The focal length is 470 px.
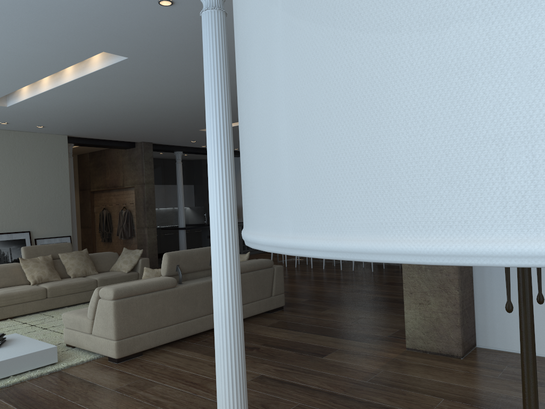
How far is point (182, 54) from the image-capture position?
4.87 metres

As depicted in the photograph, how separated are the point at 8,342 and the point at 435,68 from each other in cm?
527

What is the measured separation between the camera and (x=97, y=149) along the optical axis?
38.9 ft

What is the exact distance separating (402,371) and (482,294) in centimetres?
113

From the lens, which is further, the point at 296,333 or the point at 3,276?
the point at 3,276

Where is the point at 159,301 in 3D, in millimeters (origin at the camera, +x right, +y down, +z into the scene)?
(-1139, 978, 4753)

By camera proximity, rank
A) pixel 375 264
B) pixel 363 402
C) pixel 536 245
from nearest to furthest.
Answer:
pixel 536 245, pixel 363 402, pixel 375 264

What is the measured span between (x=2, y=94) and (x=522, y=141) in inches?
275

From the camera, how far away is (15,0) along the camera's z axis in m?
3.47

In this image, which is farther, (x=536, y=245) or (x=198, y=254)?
(x=198, y=254)

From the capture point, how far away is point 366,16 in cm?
34

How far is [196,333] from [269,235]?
16.2 feet

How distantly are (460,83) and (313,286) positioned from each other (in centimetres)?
784

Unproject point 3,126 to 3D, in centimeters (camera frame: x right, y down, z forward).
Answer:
(-469, -136, 822)

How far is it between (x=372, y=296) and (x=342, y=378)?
328 cm

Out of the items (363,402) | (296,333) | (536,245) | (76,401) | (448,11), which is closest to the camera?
(536,245)

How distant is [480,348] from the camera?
433 centimetres

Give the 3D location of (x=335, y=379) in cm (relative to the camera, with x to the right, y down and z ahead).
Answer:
(50, 139, 374)

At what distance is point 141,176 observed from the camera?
428 inches

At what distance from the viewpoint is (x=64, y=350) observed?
484 cm

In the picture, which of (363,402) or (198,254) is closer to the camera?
(363,402)

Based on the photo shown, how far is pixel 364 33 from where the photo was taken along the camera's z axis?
34cm

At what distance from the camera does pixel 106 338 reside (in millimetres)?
4478
